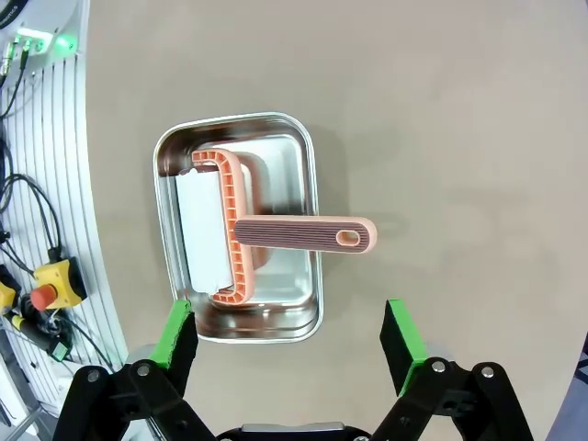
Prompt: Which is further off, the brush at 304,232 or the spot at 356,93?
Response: the spot at 356,93

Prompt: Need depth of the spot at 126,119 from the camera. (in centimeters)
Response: 29.9 centimeters

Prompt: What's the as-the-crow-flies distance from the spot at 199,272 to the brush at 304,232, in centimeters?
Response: 10.5 centimeters

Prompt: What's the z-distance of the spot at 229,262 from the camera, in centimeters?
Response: 27.3 centimeters

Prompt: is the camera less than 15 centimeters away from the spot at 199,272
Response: nope

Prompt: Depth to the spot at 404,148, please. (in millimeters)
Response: 281 millimeters

